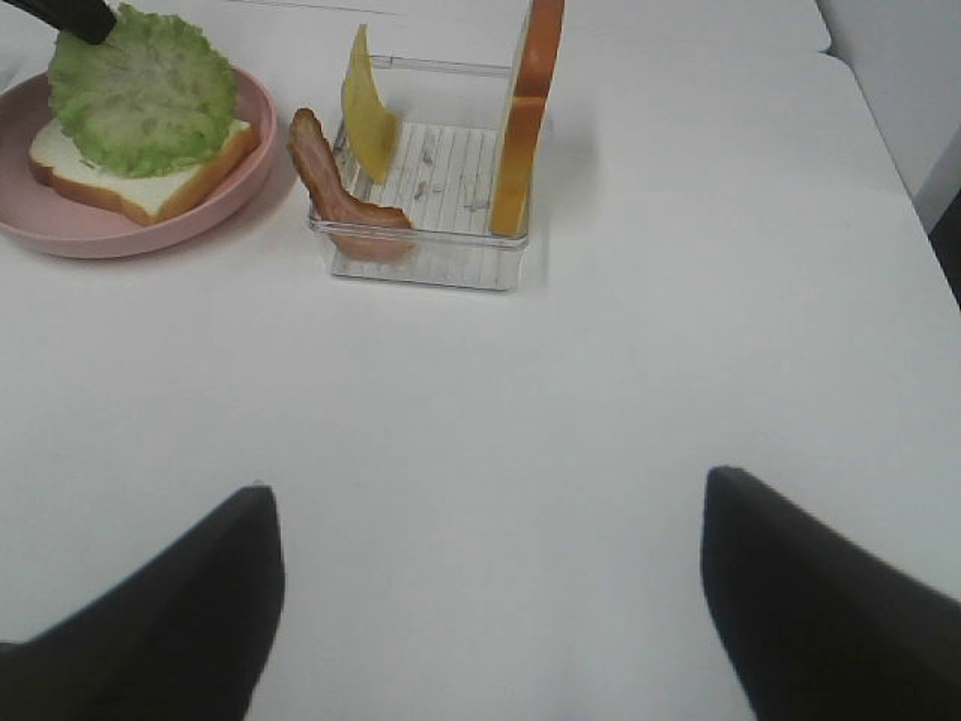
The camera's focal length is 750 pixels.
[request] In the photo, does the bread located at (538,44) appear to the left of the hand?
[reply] no
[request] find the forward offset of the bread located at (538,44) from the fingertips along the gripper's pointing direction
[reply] around 34.2 centimeters
